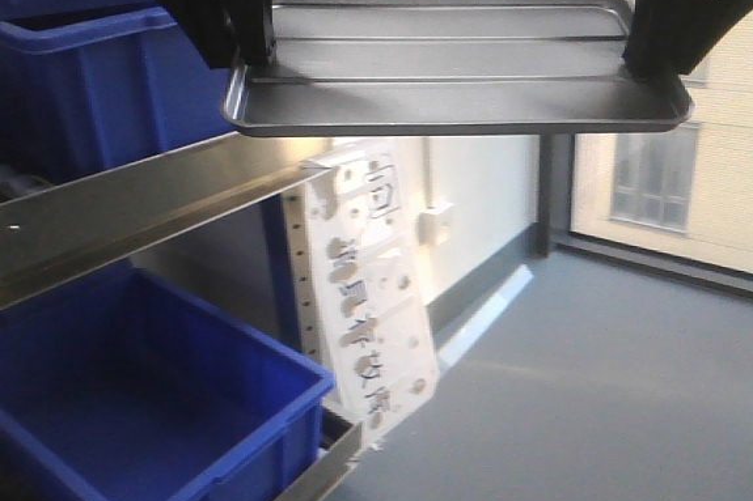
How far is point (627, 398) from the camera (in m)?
1.49
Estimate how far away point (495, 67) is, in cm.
36.2
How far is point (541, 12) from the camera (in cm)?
41.6
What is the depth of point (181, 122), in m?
0.77
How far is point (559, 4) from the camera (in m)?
0.42
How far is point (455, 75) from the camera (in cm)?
35.6
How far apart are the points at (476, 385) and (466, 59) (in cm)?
127.3
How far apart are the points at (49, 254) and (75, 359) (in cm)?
57.6
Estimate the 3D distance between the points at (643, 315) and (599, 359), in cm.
30.4
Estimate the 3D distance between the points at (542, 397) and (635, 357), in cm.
29.3
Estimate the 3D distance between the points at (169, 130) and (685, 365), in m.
1.32
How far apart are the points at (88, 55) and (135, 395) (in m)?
0.69
